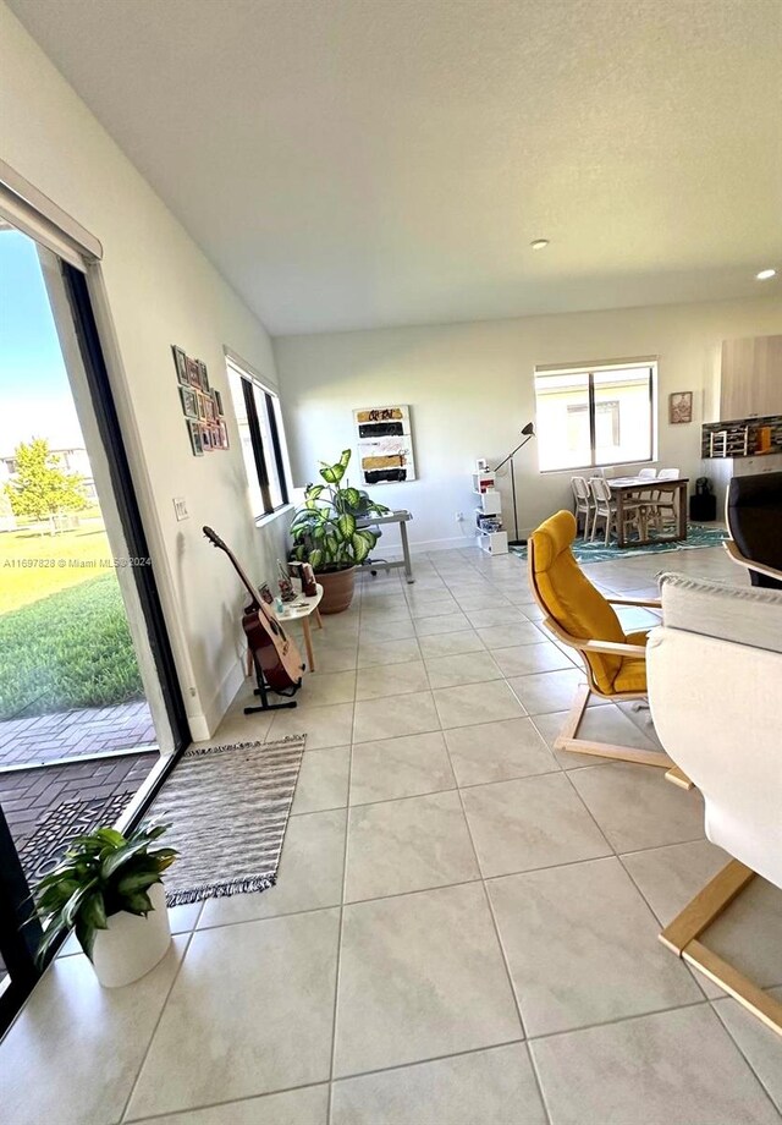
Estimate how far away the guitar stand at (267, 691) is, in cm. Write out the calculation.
Edge pixels: (258, 665), (244, 714)
Physical size ≈ 28.1 cm
Size in pixels = √((258 - 244)² + (714 - 665)²) = 51 px
Focal length ≈ 450 px
Depth = focal length · physical size / size in pixels = 450 · 28.1 / 51 = 247.9 cm
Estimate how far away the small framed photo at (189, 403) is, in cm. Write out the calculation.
Edge pixels: (185, 387), (190, 419)
Physical size ≈ 18.5 cm
Size in pixels = √((190 - 185)² + (419 - 387)²) = 32 px
Depth = focal length · physical size / size in pixels = 450 · 18.5 / 32 = 260.2 cm
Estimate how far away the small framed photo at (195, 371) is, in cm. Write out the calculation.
Edge pixels: (194, 358), (194, 387)
Physical size ≈ 16.8 cm
Size in pixels = 387 - 358 = 29 px
Depth = focal length · physical size / size in pixels = 450 · 16.8 / 29 = 260.7 cm
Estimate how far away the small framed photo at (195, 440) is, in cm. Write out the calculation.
Edge pixels: (192, 421), (199, 456)
Physical size ≈ 20.4 cm
Size in pixels = √((199 - 192)² + (456 - 421)²) = 36 px
Depth = focal length · physical size / size in pixels = 450 · 20.4 / 36 = 255.0 cm
